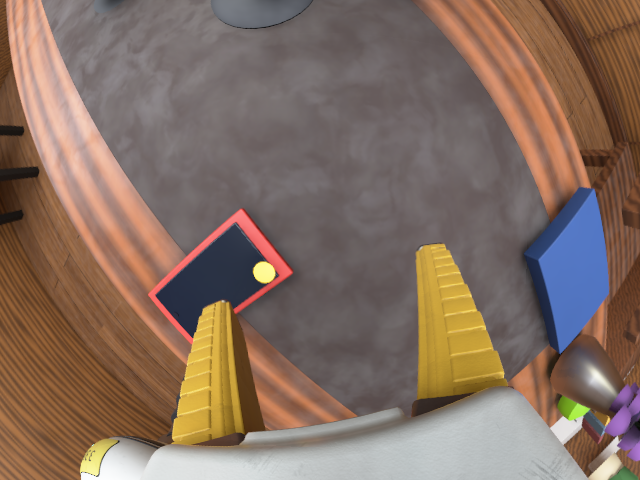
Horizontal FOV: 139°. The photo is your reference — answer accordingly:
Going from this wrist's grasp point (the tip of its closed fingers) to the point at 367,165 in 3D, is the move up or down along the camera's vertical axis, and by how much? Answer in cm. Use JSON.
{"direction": "up", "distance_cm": 10.0}

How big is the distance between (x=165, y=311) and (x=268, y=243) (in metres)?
0.144

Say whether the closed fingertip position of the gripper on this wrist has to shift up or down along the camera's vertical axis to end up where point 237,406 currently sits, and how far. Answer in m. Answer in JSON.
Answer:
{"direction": "down", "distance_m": 0.018}

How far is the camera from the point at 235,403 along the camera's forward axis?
0.070 m

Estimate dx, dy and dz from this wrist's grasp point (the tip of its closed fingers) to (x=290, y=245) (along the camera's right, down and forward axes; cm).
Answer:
(-3.0, -2.9, 7.4)

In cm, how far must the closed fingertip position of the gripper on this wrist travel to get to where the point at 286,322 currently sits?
11.2

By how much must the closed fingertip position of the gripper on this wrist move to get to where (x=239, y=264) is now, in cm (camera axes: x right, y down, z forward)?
(-7.7, -1.2, 6.6)

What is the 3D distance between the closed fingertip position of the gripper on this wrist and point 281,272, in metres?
0.082

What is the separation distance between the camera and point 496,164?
0.733 feet

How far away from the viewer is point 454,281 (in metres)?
0.100

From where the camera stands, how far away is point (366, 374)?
0.276 metres

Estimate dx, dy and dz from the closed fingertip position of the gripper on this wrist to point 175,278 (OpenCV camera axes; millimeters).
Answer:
(-147, 4, 69)

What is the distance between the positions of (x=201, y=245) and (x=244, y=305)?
71 mm

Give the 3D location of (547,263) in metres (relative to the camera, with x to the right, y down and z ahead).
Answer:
(0.252, 0.026, 0.215)

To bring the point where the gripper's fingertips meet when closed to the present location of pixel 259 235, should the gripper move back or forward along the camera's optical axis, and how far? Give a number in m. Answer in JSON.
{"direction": "forward", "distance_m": 0.064}

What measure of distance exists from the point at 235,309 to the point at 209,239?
7.3 cm

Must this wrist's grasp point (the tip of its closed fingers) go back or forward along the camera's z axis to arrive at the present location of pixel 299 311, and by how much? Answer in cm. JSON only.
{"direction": "forward", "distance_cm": 9.0}

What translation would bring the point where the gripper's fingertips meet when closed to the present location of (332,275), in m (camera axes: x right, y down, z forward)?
(0.008, -0.001, 0.082)

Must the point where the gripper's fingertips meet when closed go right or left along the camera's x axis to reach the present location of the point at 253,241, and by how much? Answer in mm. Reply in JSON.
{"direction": "left", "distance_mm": 63}

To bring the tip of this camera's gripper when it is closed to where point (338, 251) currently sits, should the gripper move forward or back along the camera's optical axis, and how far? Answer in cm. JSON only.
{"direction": "forward", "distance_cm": 7.6}
